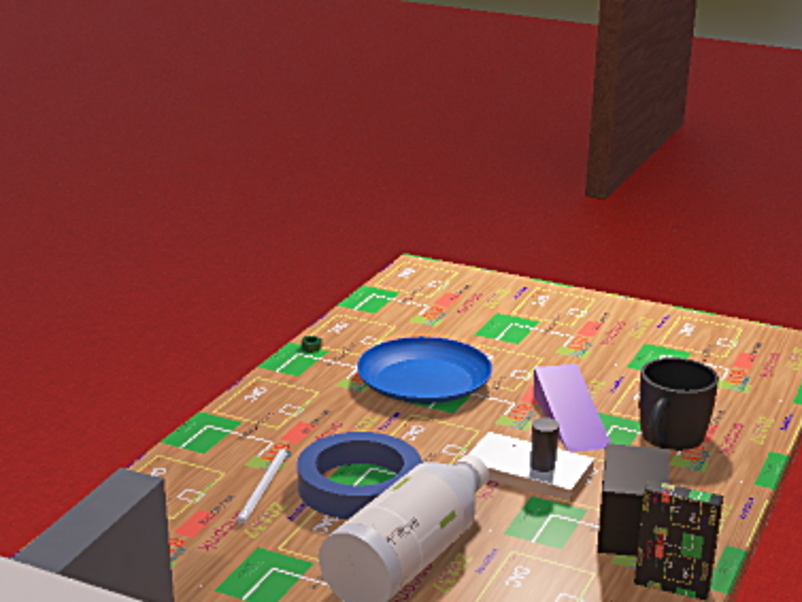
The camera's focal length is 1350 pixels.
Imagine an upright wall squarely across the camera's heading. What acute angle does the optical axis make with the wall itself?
66 deg
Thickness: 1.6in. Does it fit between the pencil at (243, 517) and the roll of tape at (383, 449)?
no
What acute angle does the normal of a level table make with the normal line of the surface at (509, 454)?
0 deg
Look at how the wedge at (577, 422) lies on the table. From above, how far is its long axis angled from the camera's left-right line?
79 deg
